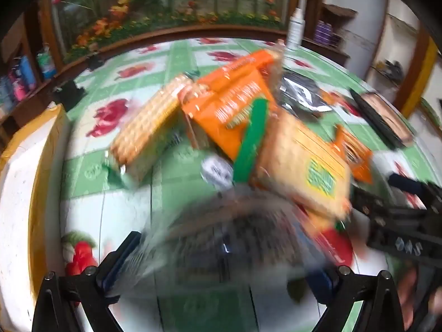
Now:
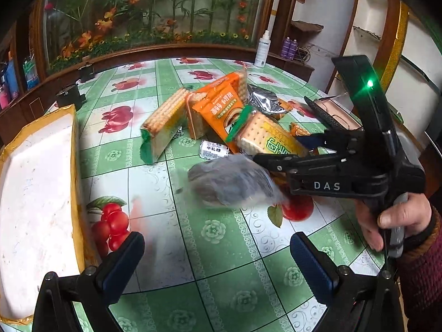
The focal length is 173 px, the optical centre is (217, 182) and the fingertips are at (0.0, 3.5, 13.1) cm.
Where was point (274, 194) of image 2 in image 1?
[303, 262]
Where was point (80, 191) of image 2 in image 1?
[50, 223]
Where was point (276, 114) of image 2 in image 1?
[317, 111]
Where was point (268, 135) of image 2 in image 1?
[306, 155]
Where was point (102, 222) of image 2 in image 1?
[73, 265]
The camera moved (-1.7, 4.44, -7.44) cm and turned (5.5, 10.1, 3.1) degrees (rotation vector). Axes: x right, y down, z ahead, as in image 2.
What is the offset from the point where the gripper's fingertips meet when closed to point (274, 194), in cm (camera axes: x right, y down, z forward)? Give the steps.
In image 1: (303, 262)
Lens distortion: too large to triangulate
Depth: about 15.9 cm
Right of the camera: about 5.4 cm
Down from the camera: about 1.2 cm
From the fingertips = (right, down, depth) - fingertips = (5.4, 1.2, 15.9) - (0.0, 3.5, 13.1) = (5.4, -2.3, 2.8) cm
Is that point where the fingertips would close? no
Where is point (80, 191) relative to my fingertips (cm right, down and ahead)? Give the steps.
In image 1: (50, 223)
Lens distortion: too large to triangulate
Depth: about 12.3 cm
Right of the camera: about -12.8 cm
Down from the camera: about 0.9 cm
From the fingertips = (right, down, depth) - fingertips = (-12.8, 0.9, 12.3) - (0.0, 3.5, 13.1) = (-12.8, -2.6, -0.8) cm
Is that point where the fingertips would close? no
